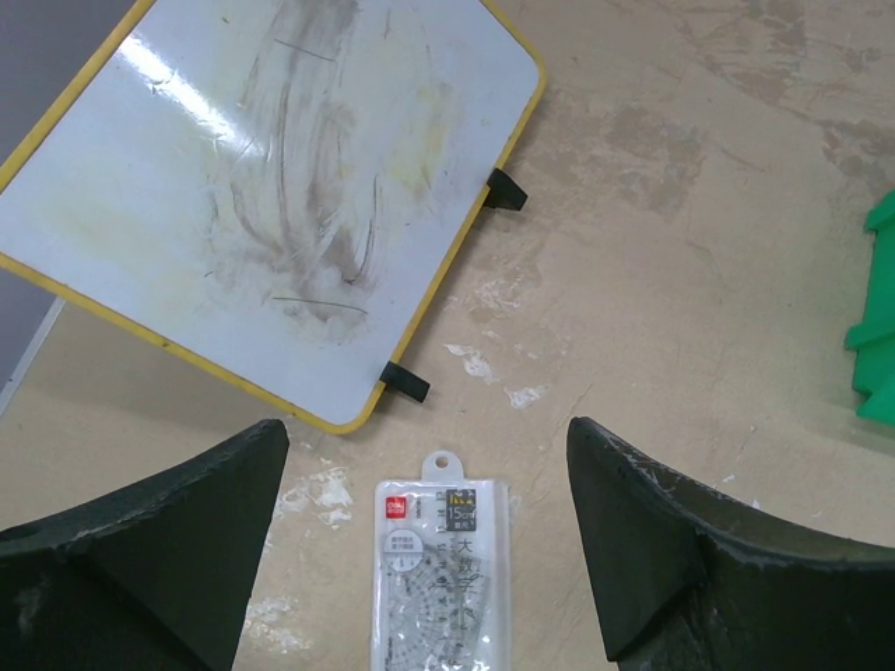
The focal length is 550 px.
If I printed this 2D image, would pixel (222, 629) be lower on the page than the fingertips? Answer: Yes
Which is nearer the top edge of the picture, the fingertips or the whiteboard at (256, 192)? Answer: The whiteboard at (256, 192)
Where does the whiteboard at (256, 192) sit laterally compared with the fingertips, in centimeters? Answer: 9.7 cm to the left
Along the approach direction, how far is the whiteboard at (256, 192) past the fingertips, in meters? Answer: Roughly 0.175 m
